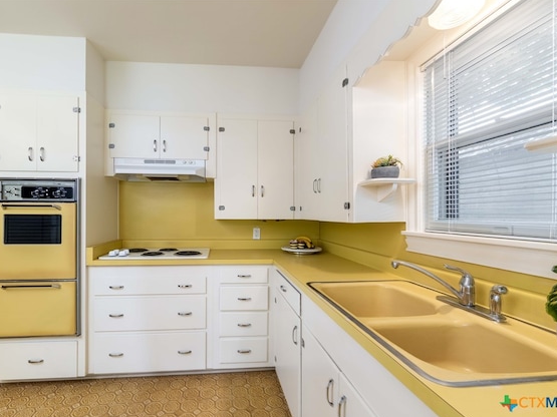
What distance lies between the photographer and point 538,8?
3.64 feet

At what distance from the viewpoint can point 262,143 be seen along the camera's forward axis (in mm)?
2838

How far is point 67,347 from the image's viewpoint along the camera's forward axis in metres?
2.23

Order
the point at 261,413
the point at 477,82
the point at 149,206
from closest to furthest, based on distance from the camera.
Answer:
the point at 477,82, the point at 261,413, the point at 149,206

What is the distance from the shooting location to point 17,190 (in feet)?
7.09

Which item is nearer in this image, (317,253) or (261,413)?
(261,413)

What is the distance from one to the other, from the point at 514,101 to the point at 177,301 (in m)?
2.38

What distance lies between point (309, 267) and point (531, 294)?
1214 mm

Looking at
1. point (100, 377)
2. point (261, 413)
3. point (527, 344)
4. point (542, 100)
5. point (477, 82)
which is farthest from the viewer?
point (100, 377)

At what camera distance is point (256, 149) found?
9.27 feet

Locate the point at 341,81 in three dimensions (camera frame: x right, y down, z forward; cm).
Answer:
(38, -77, 184)

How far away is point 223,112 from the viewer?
2826 mm

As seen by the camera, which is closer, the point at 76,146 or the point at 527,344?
the point at 527,344

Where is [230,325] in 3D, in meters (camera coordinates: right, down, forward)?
(-0.40, 0.96, 2.44)

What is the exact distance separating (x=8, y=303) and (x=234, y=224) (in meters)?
1.90

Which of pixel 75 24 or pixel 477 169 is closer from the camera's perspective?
pixel 477 169

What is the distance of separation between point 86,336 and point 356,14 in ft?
9.54

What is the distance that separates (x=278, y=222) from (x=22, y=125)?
230 cm

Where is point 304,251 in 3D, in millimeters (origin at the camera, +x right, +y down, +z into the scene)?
(232, 389, 2754)

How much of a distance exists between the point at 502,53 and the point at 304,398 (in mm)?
1810

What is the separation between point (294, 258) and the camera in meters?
2.53

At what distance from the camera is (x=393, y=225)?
6.17 ft

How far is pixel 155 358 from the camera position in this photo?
2.34 metres
